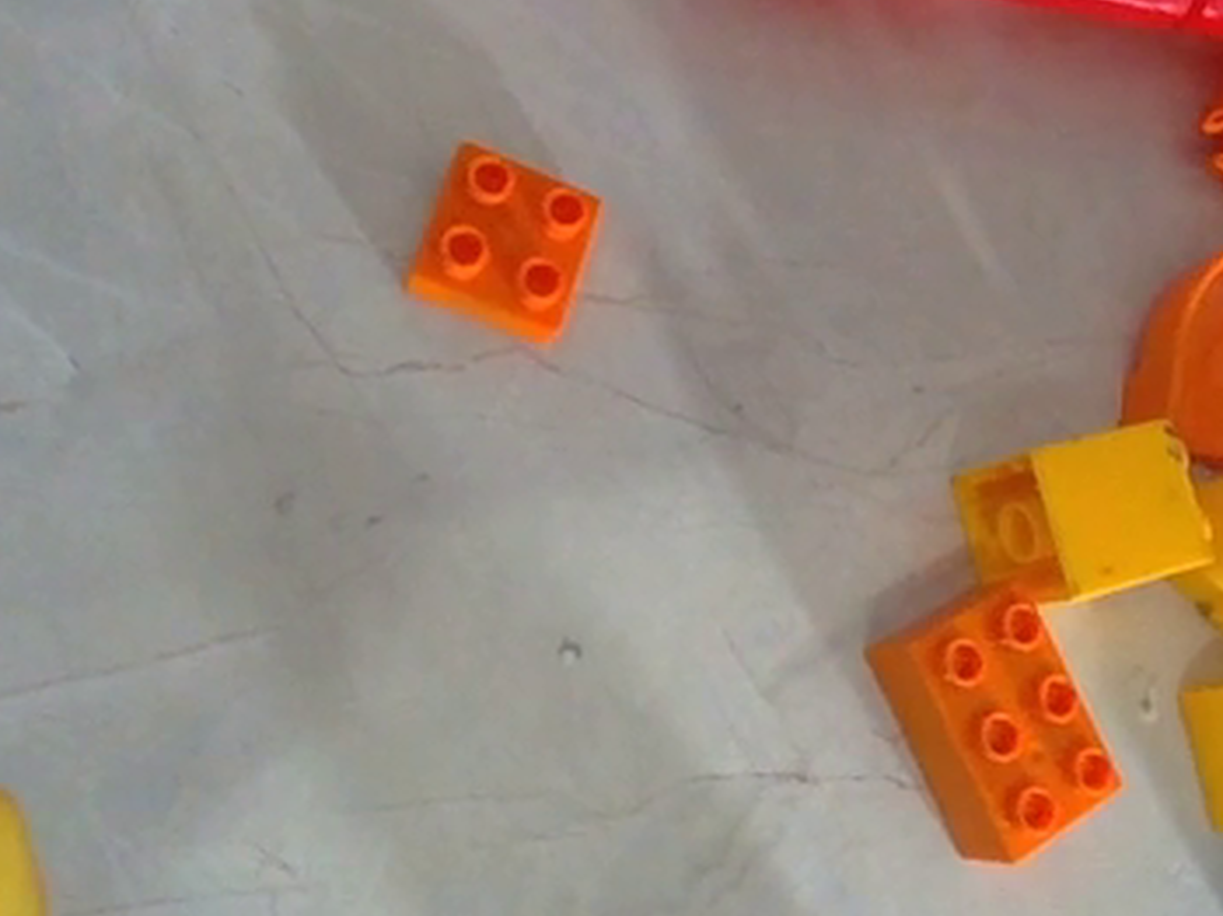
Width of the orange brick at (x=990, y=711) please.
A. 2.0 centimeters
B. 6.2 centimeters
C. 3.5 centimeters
C
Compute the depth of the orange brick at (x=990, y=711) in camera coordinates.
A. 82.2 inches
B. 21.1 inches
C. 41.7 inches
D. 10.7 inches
D
